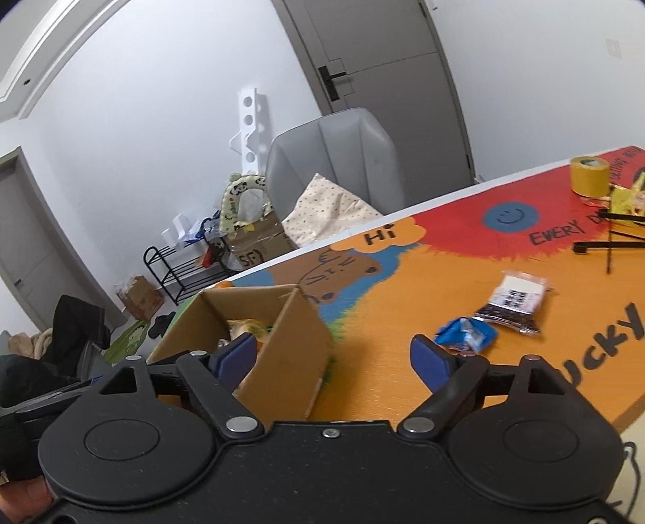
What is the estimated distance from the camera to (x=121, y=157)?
174.7cm

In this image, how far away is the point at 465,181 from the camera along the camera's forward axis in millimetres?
1963

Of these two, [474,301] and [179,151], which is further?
[179,151]

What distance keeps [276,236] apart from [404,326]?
1548mm

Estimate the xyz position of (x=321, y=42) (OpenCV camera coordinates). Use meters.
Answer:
(-0.058, -1.353, 1.451)

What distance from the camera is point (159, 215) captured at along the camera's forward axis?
2.02m

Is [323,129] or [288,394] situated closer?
[288,394]

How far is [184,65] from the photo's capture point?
1456mm

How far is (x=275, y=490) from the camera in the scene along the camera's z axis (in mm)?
40

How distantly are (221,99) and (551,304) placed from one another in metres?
1.99

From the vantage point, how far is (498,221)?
414mm

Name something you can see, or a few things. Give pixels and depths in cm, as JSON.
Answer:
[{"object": "dark packet", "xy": [514, 302], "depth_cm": 25.5}, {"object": "blue wrapper", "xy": [465, 334], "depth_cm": 26.4}]

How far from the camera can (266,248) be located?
1.83m

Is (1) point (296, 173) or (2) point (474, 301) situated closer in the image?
(2) point (474, 301)

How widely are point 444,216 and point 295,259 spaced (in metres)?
0.28

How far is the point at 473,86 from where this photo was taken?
1.34 m

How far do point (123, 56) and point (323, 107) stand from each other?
1.53 m

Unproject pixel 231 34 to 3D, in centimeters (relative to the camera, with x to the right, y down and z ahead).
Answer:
(-61.7, -144.0, 138.3)
